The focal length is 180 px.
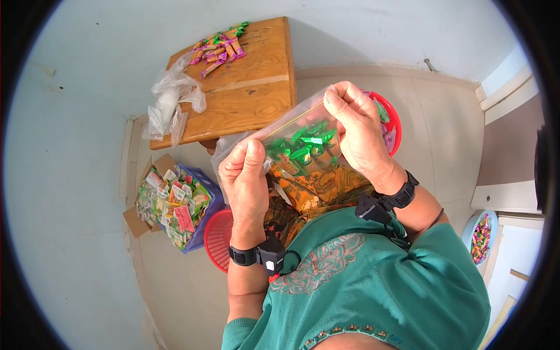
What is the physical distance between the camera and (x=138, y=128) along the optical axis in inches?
50.53

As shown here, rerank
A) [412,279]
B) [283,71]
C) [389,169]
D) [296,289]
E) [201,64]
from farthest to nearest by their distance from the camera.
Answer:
[201,64], [283,71], [296,289], [389,169], [412,279]

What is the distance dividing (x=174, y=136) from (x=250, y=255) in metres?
0.47

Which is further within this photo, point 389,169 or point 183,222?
point 183,222

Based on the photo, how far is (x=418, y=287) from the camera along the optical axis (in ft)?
0.37

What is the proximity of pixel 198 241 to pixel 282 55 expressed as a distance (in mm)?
959

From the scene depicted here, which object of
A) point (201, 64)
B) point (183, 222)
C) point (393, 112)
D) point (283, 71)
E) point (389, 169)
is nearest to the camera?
point (389, 169)

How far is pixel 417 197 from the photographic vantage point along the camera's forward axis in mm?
218

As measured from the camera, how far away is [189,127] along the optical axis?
534 millimetres

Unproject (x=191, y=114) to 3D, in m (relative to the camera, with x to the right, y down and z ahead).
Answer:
(-0.289, -0.189, 0.539)

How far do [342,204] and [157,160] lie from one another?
1.13 meters

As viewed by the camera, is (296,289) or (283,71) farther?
(283,71)

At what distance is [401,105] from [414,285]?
3.481 feet

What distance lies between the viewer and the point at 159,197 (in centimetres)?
81.2

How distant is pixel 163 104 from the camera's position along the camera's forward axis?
535 mm

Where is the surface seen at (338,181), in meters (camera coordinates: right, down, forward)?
(0.149, 0.025, 0.415)

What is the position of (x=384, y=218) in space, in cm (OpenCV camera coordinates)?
(17.7, 7.8, 24.8)

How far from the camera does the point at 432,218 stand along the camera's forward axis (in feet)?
0.70

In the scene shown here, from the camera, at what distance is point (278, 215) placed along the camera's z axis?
1.516 feet

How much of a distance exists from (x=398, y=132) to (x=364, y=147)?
69.5 cm

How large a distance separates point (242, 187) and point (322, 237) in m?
0.21

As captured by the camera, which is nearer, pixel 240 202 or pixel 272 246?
pixel 240 202

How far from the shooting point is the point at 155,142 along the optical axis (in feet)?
1.91
